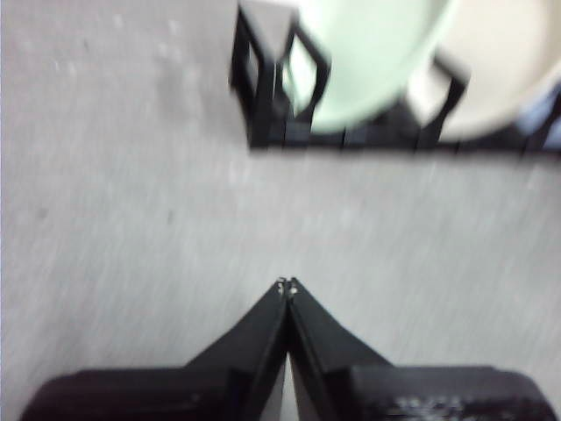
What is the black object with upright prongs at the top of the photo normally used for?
It is normally used for holding dishes upright.

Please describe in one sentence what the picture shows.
The picture shows a black rack holding a pale green plate and a cream-coloured plate on a grey surface, with the dark fingers of a gripper visible at the bottom.

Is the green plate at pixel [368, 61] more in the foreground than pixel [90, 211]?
no

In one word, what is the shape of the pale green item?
Round

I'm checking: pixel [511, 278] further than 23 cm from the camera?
yes

